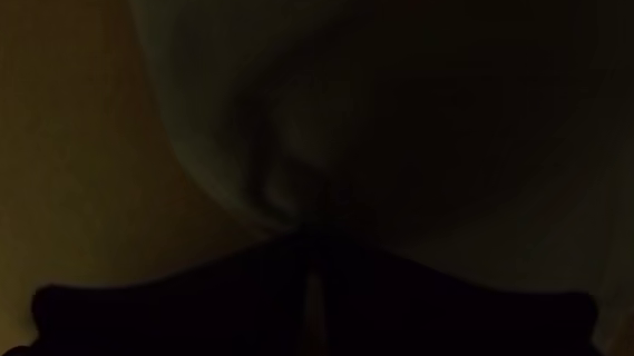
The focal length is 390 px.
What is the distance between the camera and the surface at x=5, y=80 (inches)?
3.8 inches
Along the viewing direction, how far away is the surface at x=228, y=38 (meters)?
0.090 meters
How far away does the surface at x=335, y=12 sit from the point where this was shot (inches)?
3.5 inches
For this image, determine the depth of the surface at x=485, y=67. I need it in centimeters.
9.7 centimeters
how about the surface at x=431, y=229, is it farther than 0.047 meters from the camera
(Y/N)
Y
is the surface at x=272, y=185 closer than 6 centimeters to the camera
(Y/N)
N
